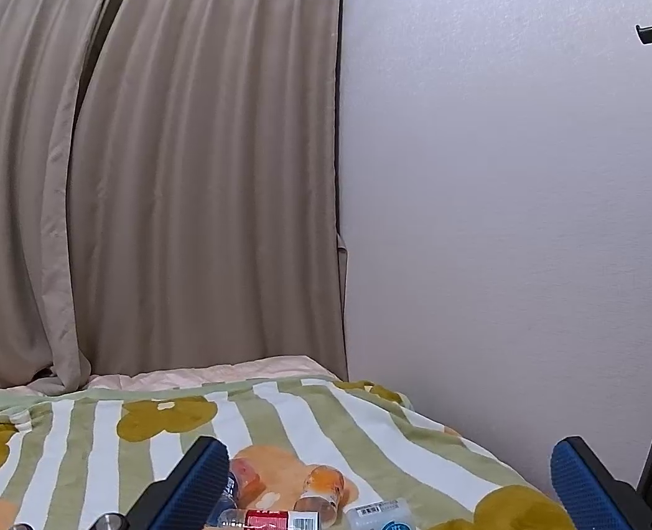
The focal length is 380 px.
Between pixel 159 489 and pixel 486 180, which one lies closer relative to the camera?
pixel 159 489

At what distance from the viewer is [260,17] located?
124.8 cm

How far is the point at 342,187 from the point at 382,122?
0.29 metres

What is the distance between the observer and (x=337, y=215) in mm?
1344

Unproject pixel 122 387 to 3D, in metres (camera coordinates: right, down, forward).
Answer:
(-0.609, 0.322, 0.974)

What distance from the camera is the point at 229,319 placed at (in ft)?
3.95

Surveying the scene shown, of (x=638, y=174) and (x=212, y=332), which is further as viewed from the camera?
(x=212, y=332)

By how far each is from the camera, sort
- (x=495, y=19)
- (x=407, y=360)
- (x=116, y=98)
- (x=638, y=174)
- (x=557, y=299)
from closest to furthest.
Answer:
(x=638, y=174)
(x=557, y=299)
(x=495, y=19)
(x=407, y=360)
(x=116, y=98)

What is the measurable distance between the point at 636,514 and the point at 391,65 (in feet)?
3.96

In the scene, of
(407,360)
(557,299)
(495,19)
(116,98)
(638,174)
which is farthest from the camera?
(116,98)

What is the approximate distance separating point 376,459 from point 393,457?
30mm

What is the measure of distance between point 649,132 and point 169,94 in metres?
1.32

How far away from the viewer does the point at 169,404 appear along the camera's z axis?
2.499 feet

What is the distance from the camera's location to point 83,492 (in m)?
0.46

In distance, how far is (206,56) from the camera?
1194 mm

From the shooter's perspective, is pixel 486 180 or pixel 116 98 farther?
pixel 116 98

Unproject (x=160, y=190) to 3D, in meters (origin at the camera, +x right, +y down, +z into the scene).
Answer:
(-0.534, -0.252, 1.147)

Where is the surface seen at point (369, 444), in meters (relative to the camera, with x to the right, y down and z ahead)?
(0.071, 0.310, 0.616)

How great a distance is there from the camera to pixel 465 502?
0.41 metres

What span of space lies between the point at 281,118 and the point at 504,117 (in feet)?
2.63

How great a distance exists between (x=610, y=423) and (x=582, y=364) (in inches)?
4.58

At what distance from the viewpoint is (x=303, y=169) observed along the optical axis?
1294mm

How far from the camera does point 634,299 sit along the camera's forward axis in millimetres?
446
